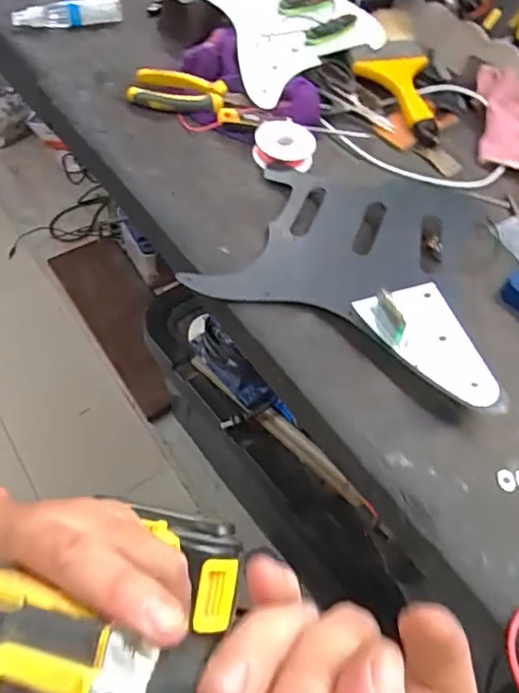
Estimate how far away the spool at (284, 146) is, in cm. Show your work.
Edge pixels: (253, 146), (316, 146)
Actual span ~ 6.6 cm
Span in pixels = 316 - 253 = 63 px
Focal length ~ 550 px
Depth = focal length * actual span / span in pixels = 550 * 6.6 / 63 = 57.6 cm
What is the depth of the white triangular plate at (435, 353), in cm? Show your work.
Edge pixels: (401, 289), (479, 409)
Actual span ~ 11.1 cm
Span in pixels = sqrt((479 - 401)**2 + (409 - 289)**2) = 143 px
Depth = focal length * actual span / span in pixels = 550 * 11.1 / 143 = 42.7 cm
